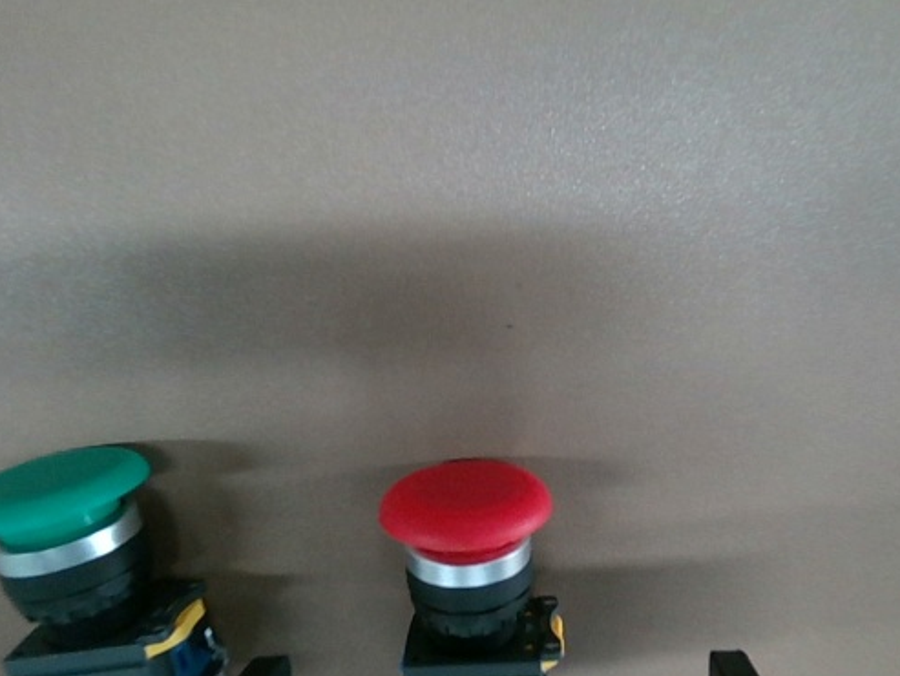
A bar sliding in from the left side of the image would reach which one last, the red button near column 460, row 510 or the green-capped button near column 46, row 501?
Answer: the red button
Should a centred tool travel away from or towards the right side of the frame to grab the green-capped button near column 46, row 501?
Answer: away from
